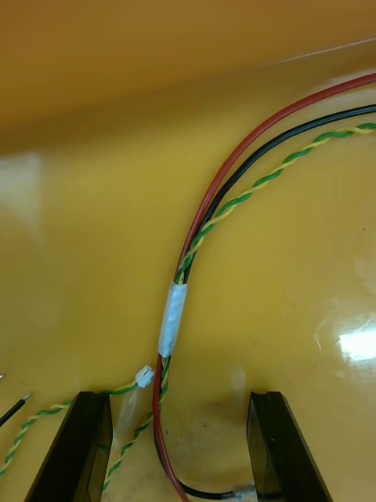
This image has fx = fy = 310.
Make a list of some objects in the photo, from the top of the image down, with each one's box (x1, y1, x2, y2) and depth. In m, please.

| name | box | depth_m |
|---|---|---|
| red and black cable | [153, 73, 376, 502] | 0.076 |
| black wire | [184, 104, 376, 283] | 0.079 |
| green yellow twisted wire | [175, 122, 376, 284] | 0.086 |
| white plastic connector | [158, 282, 187, 358] | 0.090 |
| green yellow twisted wire | [103, 358, 169, 491] | 0.103 |
| white plastic connector | [135, 365, 154, 388] | 0.098 |
| green yellow twisted wire | [0, 380, 153, 490] | 0.101 |
| black wire | [154, 430, 233, 500] | 0.113 |
| white plastic connector | [230, 482, 258, 502] | 0.112 |

